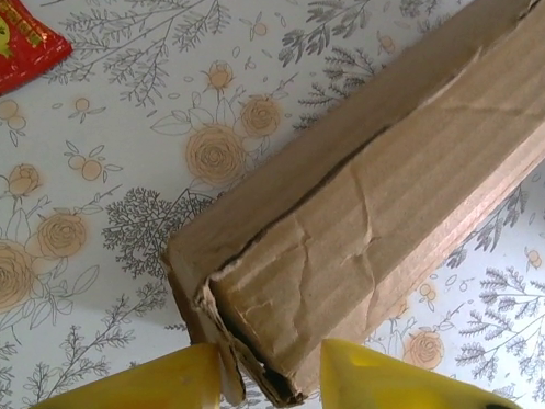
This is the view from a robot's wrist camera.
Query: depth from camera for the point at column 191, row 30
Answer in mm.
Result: 290 mm
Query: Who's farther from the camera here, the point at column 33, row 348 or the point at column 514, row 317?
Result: the point at column 514, row 317
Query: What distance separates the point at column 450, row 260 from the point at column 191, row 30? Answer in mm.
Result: 247 mm
